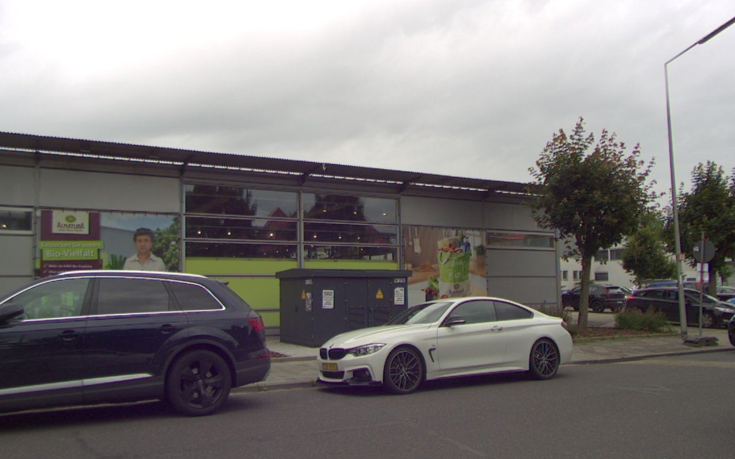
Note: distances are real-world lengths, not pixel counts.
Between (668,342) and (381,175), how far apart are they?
30.9 feet

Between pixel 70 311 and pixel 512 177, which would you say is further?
pixel 512 177

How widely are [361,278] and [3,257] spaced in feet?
29.6

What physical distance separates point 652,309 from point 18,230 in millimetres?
19066

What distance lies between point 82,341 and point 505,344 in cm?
636

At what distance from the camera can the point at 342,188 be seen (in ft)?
61.0

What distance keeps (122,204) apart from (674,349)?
14.2m

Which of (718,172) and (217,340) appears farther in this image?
(718,172)

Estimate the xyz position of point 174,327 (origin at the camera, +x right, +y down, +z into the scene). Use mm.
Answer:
(-2261, 1102, 6440)

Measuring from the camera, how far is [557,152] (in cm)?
1899

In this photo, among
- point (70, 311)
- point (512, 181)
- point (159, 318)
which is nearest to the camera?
point (70, 311)

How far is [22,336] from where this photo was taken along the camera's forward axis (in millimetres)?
5647

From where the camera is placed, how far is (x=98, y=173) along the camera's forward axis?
48.3 ft

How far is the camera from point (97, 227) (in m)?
14.5

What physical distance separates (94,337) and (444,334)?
16.4 ft

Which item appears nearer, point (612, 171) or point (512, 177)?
point (612, 171)

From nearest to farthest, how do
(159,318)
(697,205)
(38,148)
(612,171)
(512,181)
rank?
(159,318) → (38,148) → (612,171) → (512,181) → (697,205)

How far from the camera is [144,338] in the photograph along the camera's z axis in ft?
20.7

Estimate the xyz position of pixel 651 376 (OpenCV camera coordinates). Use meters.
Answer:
(4.22, 2.13, 8.93)

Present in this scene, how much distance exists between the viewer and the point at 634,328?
59.9 ft

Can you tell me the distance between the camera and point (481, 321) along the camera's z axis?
9108mm

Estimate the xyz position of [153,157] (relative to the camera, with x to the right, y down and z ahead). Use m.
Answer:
(-5.92, -1.93, 15.30)

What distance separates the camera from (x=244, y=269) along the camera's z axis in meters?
16.7
